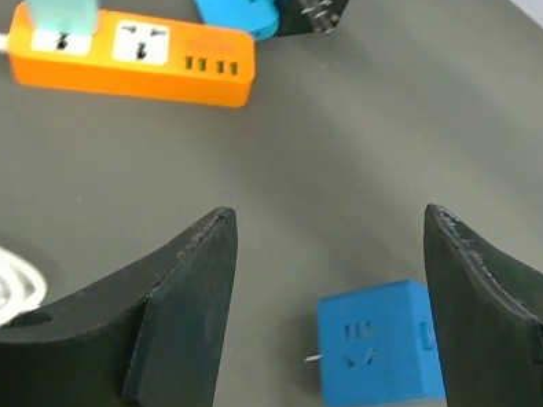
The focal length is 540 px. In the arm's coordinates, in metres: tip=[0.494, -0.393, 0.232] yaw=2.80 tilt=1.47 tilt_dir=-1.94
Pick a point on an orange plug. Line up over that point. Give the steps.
Orange plug: pixel (135, 57)
Where the gripper would land: (227, 372)
Error right in the picture ≈ -0.089 m
Error up in the picture ≈ 0.184 m
Picture right, in the arm's axes = (cos(yaw), sin(yaw)) = (cos(2.80), sin(2.80)) = (-0.942, 0.335)
Picture up, in the arm's axes = (-sin(yaw), cos(yaw)) = (-0.335, -0.942)
Move = error right · picture right + error up · picture up = -0.089 · (-0.942, 0.335) + 0.184 · (-0.335, -0.942) = (0.022, -0.203) m
New position = tip + move = (0.494, -0.393) + (0.022, -0.203) = (0.516, -0.596) m
Length of the move = √(0.022² + (-0.203)²) = 0.204 m
Lined up before the move (within 0.02 m)? 0.204 ≥ 0.02, so no
